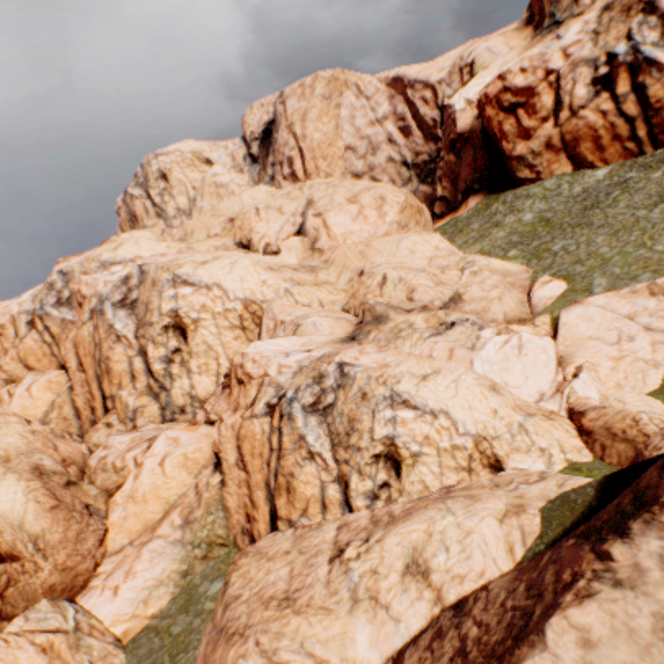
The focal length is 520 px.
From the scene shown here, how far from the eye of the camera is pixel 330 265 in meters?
52.1

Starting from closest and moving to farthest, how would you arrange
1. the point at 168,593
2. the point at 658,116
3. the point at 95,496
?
the point at 168,593 → the point at 95,496 → the point at 658,116

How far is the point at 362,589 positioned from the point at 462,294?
31.8 metres

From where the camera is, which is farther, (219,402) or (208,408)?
(208,408)

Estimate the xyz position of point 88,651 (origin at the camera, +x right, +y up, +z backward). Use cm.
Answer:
(-1023, -1356, -2158)

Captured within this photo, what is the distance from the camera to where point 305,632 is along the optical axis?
17.6 feet

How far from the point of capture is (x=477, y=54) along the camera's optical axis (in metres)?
71.7

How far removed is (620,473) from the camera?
5.82m

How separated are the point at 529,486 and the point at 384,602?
2.90 meters

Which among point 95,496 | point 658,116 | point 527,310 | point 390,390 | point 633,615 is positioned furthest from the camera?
point 658,116

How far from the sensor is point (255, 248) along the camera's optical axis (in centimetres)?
5953

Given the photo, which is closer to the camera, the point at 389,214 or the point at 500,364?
the point at 500,364

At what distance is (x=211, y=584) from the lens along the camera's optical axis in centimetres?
2465

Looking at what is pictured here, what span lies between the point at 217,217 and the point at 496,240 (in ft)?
116

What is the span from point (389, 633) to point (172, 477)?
27437 millimetres

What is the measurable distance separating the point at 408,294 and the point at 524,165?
26.8 meters

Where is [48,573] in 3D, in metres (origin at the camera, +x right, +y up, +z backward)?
(-13.08, -11.28, -24.28)

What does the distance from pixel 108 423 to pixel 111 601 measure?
2076cm

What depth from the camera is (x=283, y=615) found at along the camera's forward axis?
5.68 metres

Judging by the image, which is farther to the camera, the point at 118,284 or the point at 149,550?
the point at 118,284

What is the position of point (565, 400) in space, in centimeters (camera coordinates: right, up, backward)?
(1119, -330, -2386)

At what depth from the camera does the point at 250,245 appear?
5981 centimetres

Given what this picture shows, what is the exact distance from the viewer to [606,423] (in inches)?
823
